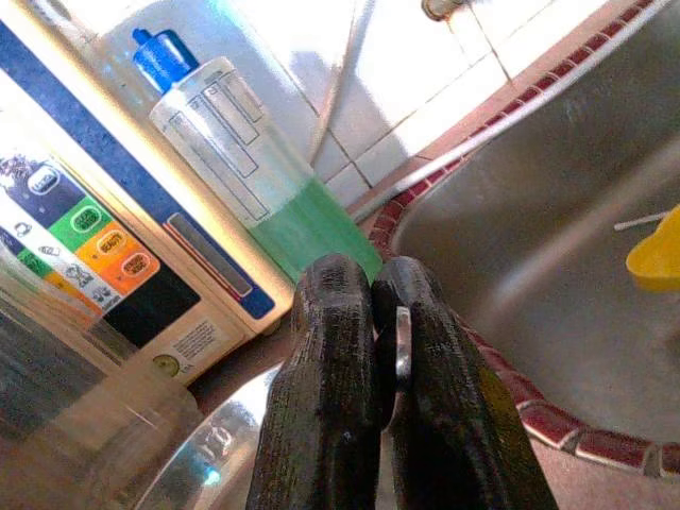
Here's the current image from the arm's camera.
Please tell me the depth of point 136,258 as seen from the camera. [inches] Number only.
10.3
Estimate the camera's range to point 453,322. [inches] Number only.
2.9
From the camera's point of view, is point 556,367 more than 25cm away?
yes
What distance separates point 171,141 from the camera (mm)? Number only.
249
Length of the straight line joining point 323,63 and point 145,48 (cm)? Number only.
21.5
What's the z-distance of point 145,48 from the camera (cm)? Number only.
23.8
